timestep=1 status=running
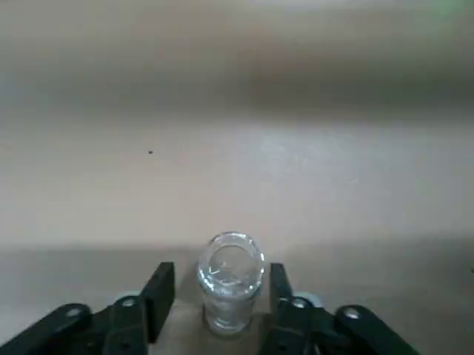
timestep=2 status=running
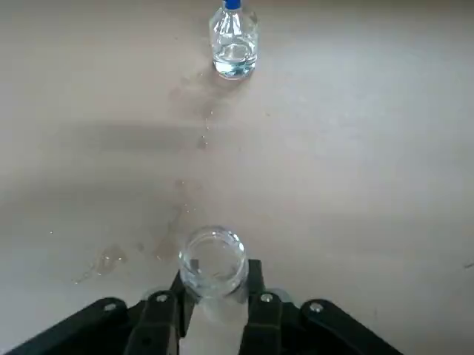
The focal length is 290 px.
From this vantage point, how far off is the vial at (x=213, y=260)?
5.0 in
